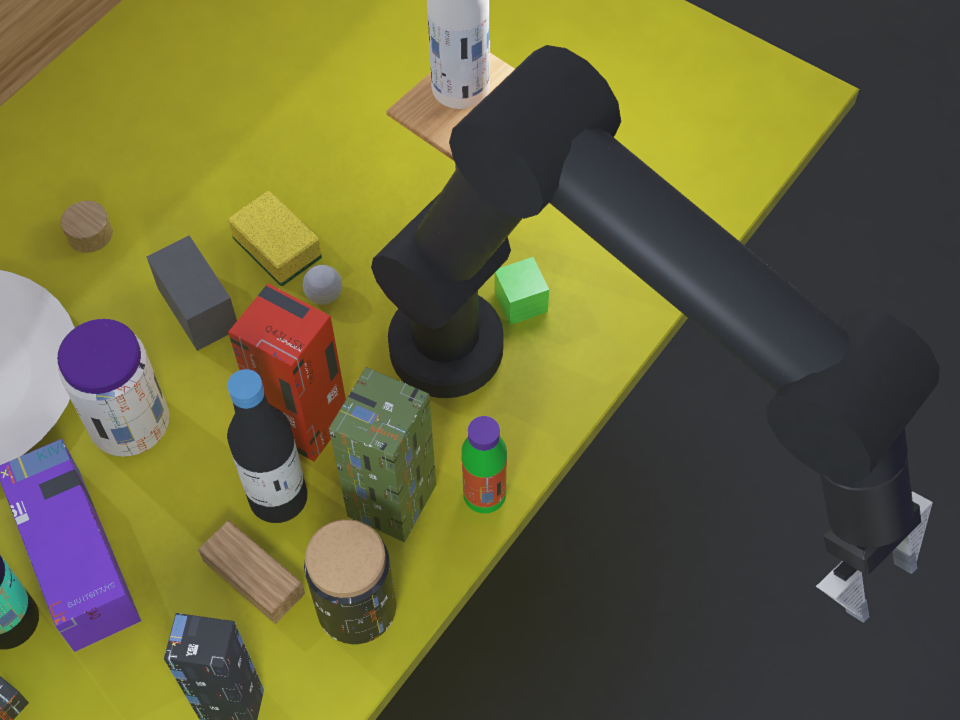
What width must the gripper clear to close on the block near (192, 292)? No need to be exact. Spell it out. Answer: Six centimetres.
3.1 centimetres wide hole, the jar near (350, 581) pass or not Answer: No.
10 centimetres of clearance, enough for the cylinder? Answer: Yes.
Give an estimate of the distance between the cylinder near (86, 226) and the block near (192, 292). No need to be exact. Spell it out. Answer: Eighteen centimetres.
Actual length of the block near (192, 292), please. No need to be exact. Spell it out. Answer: Eleven centimetres.
